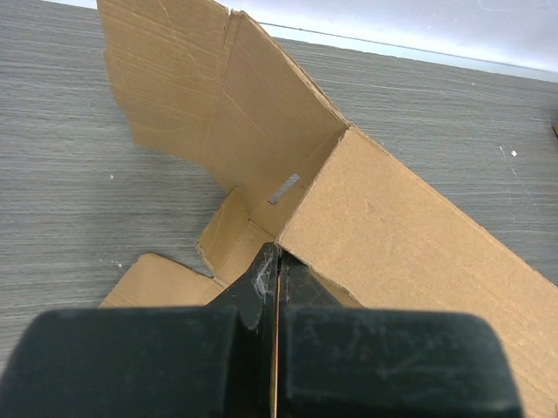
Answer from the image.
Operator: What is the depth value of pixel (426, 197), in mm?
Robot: Its depth is about 133 mm.
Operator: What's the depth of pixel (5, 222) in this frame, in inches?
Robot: Close to 9.8 in.
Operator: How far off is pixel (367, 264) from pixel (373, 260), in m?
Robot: ~0.003 m
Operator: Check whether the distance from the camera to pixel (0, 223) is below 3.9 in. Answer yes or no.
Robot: No.
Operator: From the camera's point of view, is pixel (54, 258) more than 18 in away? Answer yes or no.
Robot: No.
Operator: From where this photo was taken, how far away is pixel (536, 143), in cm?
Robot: Looks like 41.7 cm.
